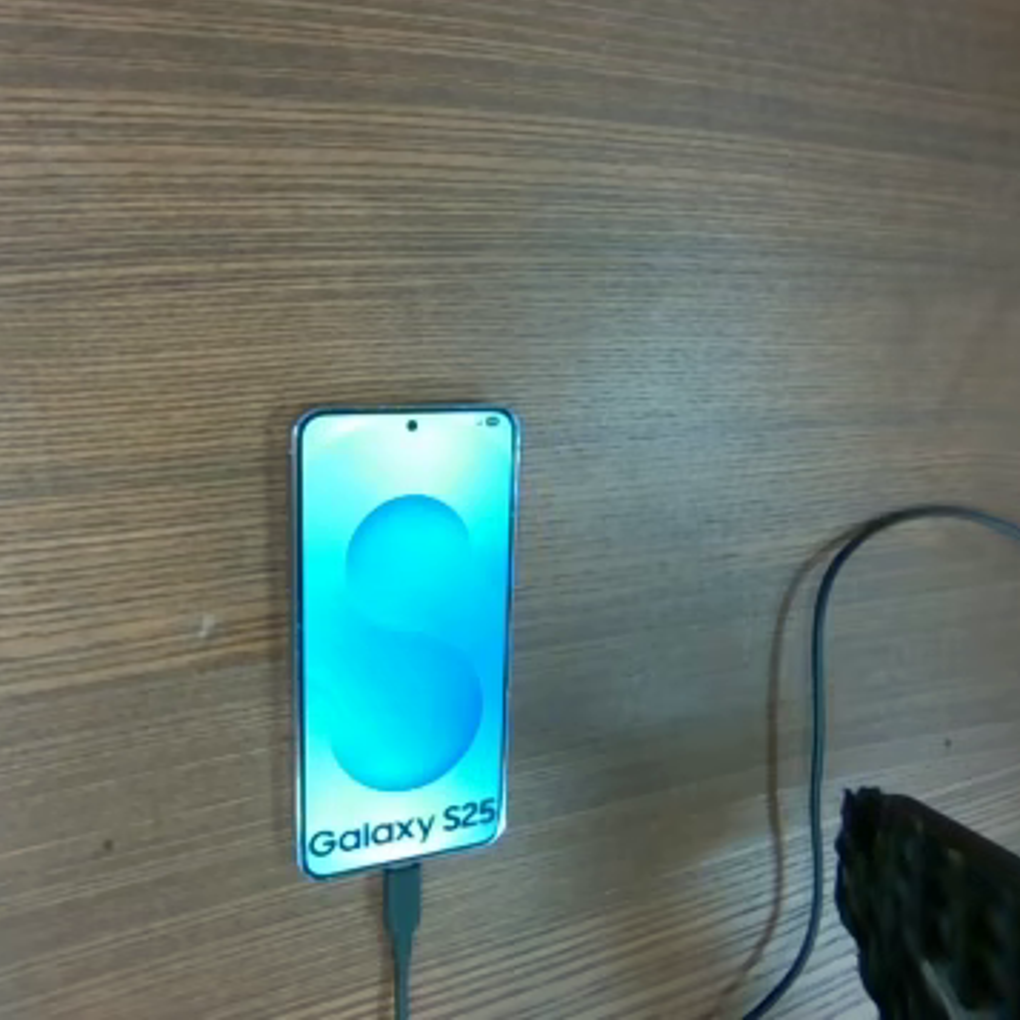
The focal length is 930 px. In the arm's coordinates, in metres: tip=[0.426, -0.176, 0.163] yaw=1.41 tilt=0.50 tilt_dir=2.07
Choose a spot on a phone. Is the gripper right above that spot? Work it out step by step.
Phone: pixel (407, 472)
Going straight down, the gripper lands at: (166, 534)
Offset right in the image ≈ 0.068 m
Offset up in the image ≈ 0.016 m
Image right, in the arm's axes = (cos(yaw), sin(yaw)) = (cos(1.41), sin(1.41)) = (0.160, 0.987)
Image up, in the arm's axes = (-sin(yaw), cos(yaw)) = (-0.987, 0.160)
Move = offset right × image right + offset up × image up = 0.068 × (0.160, 0.987) + 0.016 × (-0.987, 0.160) = (-0.005, 0.070) m
New position = tip + move = (0.426, -0.176) + (-0.005, 0.070) = (0.421, -0.106) m
Distance to move = √((-0.005)² + 0.070²) = 0.070 m
Lined up (within 0.02 m)? 0.070 ≥ 0.02, so no
